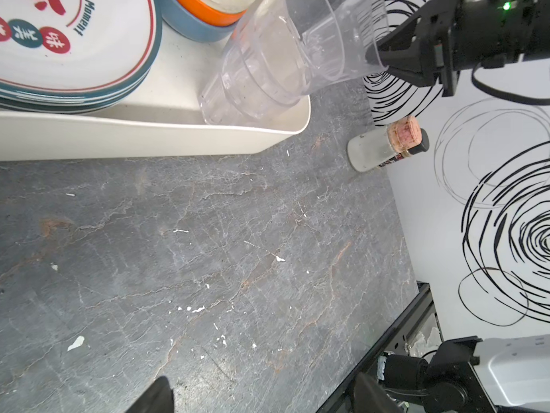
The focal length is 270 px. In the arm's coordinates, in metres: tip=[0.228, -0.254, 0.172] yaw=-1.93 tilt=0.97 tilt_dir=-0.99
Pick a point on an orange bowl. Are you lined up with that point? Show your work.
Orange bowl: at (213, 16)
Going straight down, the gripper lands at: (125, 347)
Gap right in the image: about 0.028 m
Gap up in the image: about 0.286 m
Image right, in the arm's axes = (cos(yaw), sin(yaw)) = (cos(-1.93), sin(-1.93)) = (-0.352, -0.936)
Image up, in the arm's axes = (-sin(yaw), cos(yaw)) = (0.936, -0.352)
Move = gap right * image right + gap up * image up = 0.028 * (-0.352, -0.936) + 0.286 * (0.936, -0.352) = (0.258, -0.127) m
Target = tip + move = (0.228, -0.254) + (0.258, -0.127) = (0.486, -0.381) m
Distance to move = sqrt(0.258^2 + (-0.127)^2) = 0.288 m
Lined up (within 0.02 m)? 0.288 >= 0.02, so no
